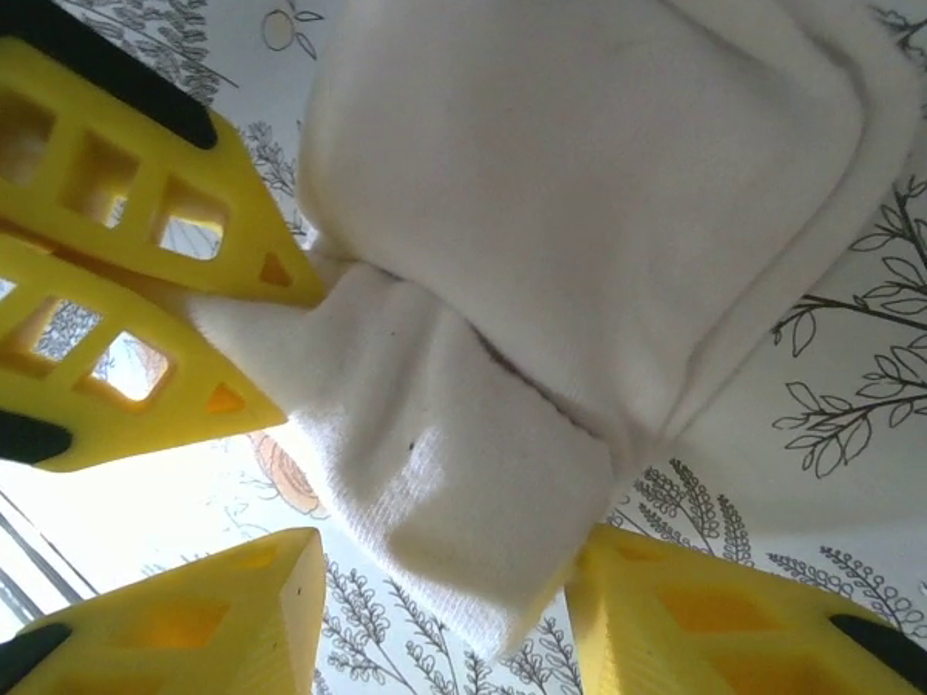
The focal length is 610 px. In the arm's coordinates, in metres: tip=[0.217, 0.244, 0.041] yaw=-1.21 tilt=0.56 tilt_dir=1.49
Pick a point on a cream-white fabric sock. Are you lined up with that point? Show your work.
Cream-white fabric sock: at (581, 166)
Spot straight below the gripper: (444, 553)
Offset right in the picture: about 0.014 m
Offset up in the picture: about 0.059 m
Picture right, in the arm's axes = (cos(yaw), sin(yaw)) = (cos(-1.21), sin(-1.21)) = (0.353, -0.936)
Picture up, in the arm's axes = (-sin(yaw), cos(yaw)) = (0.936, 0.353)
Move = offset right * picture right + offset up * picture up = 0.014 * (0.353, -0.936) + 0.059 * (0.936, 0.353) = (0.060, 0.008) m
New position = tip + move = (0.217, 0.244) + (0.060, 0.008) = (0.277, 0.252) m
Length of the move = sqrt(0.060^2 + 0.008^2) = 0.061 m
Lined up (within 0.02 m)? 0.061 >= 0.02, so no
